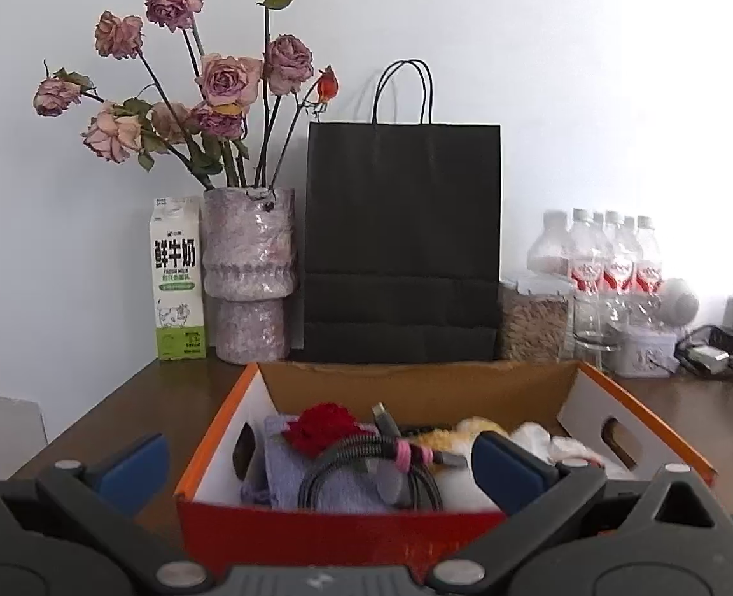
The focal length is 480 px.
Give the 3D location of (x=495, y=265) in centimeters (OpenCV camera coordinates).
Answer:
(16.9, -4.3, 60.5)

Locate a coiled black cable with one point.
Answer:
[365,469]

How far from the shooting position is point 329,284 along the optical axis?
622mm

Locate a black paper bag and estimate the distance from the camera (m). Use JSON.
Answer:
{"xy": [400, 243], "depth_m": 0.614}

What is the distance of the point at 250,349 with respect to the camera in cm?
64.4

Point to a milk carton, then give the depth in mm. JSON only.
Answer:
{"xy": [177, 281], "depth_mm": 638}

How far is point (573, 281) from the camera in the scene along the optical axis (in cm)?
63.9

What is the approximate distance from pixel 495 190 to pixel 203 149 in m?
0.395

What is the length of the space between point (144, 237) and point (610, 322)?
2.466 ft

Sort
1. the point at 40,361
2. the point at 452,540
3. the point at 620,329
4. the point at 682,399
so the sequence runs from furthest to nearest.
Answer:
the point at 40,361 → the point at 620,329 → the point at 682,399 → the point at 452,540

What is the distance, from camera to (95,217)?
2.358 feet

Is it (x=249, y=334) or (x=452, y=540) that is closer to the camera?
(x=452, y=540)

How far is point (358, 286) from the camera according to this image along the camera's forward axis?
0.622m

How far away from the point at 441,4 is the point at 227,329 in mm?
601

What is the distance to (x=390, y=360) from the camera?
0.634 metres

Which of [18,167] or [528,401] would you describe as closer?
[528,401]

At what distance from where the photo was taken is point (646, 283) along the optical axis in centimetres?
67.2

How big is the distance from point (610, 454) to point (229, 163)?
0.539m

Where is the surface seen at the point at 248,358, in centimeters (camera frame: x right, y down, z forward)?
(-16.4, 8.4, 64.3)

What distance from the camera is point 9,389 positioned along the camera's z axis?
78.6 centimetres
